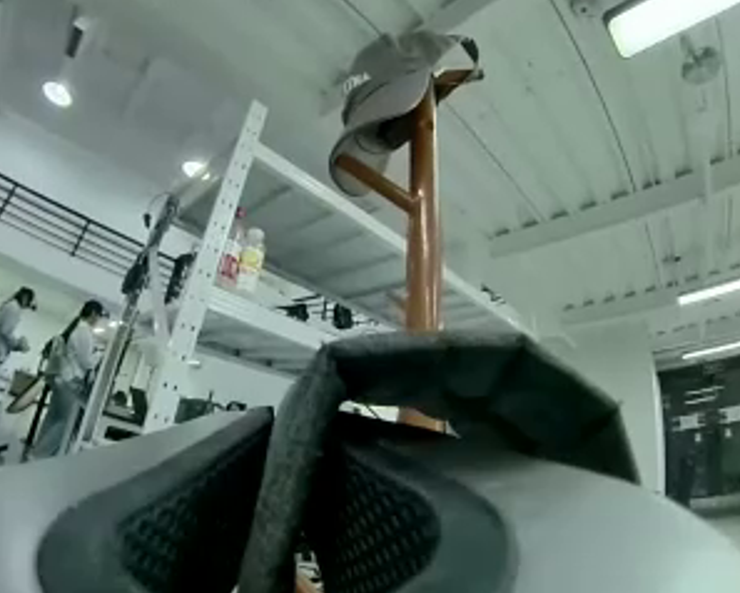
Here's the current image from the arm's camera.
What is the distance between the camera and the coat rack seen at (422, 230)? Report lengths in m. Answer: 0.356 meters
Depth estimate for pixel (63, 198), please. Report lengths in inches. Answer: 184.7 inches
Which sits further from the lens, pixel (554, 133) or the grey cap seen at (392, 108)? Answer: pixel (554, 133)
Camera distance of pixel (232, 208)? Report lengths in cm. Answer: 81.4 centimeters
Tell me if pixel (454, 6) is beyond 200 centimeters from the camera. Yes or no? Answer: no
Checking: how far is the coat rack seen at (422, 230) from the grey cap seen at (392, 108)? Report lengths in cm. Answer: 12.1 centimeters
